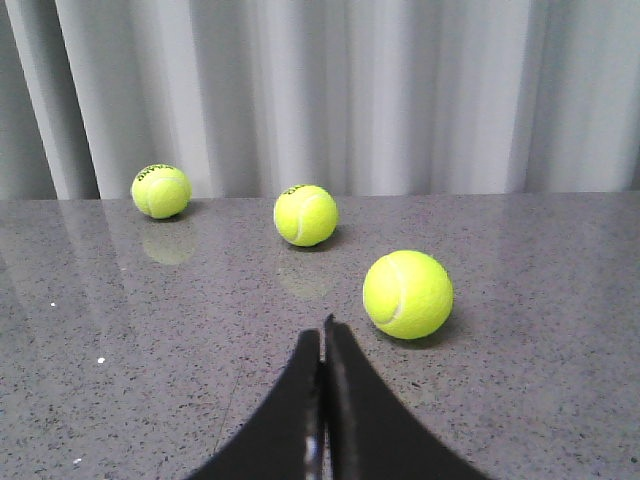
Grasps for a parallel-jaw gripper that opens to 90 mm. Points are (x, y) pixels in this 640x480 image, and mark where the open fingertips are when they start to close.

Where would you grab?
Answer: [[358, 302], [461, 292]]

